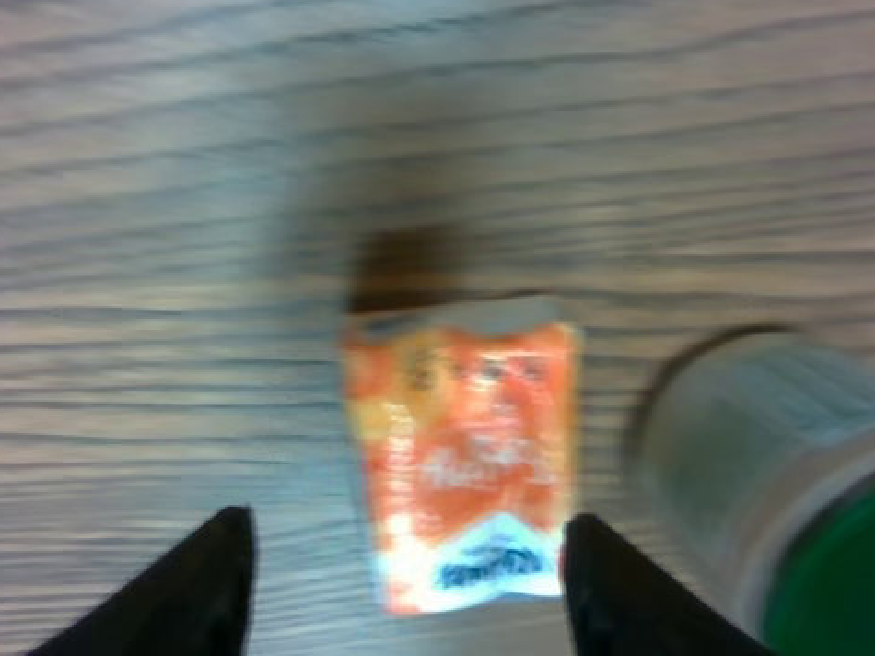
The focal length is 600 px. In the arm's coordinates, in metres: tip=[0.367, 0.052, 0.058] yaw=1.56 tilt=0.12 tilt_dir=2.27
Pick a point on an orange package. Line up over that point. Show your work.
Orange package: at (463, 367)
Going straight down, the gripper lands at: (397, 441)
Offset right in the picture ≈ 0.013 m
Offset up in the picture ≈ 0.016 m
Picture right, in the arm's axes = (cos(yaw), sin(yaw)) = (cos(1.56), sin(1.56)) = (0.011, 1.000)
Picture up, in the arm's axes = (-sin(yaw), cos(yaw)) = (-1.000, 0.011)
Move = offset right × picture right + offset up × picture up = 0.013 × (0.011, 1.000) + 0.016 × (-1.000, 0.011) = (-0.016, 0.013) m
New position = tip + move = (0.367, 0.052) + (-0.016, 0.013) = (0.351, 0.065) m
Length of the move = √((-0.016)² + 0.013²) = 0.021 m
Lined up before moving (within 0.02 m)? 0.021 ≥ 0.02, so no
